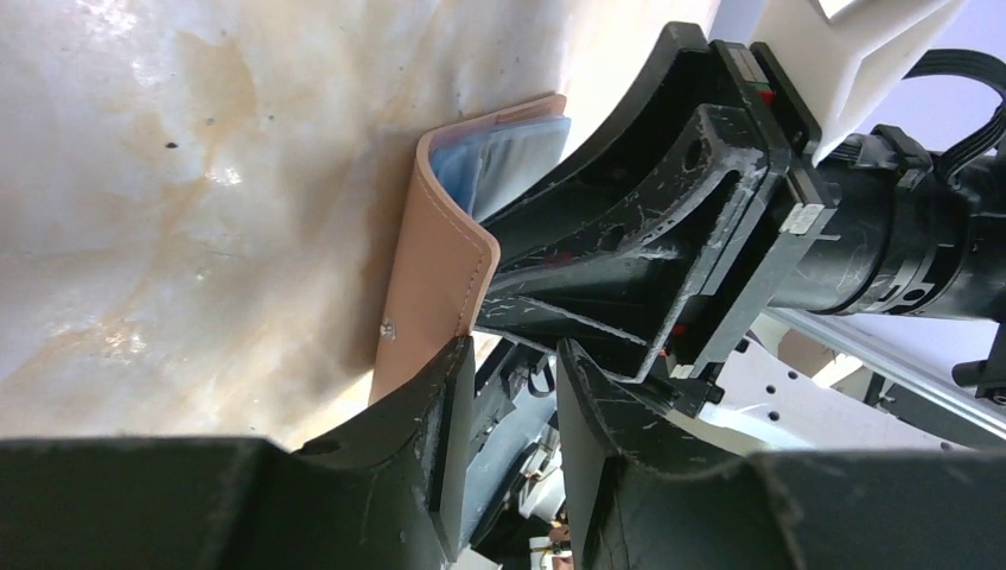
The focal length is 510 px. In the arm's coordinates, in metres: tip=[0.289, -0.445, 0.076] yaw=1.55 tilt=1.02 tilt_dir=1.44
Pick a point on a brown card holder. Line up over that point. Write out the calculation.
Brown card holder: pixel (449, 249)
Spot straight below the gripper: (436, 310)
Gap right in the image ~ 0.010 m
Gap up in the image ~ 0.019 m
Image right, in the arm's axes = (cos(yaw), sin(yaw)) = (cos(1.55), sin(1.55)) = (0.021, 1.000)
Image up, in the arm's axes = (-sin(yaw), cos(yaw)) = (-1.000, 0.021)
Move = gap right * image right + gap up * image up = 0.010 * (0.021, 1.000) + 0.019 * (-1.000, 0.021) = (-0.019, 0.010) m
New position = tip + move = (0.289, -0.445) + (-0.019, 0.010) = (0.270, -0.435) m
Distance to move = sqrt((-0.019)**2 + 0.010**2) = 0.021 m
Lined up to begin with (within 0.02 m)? 0.021 >= 0.02, so no
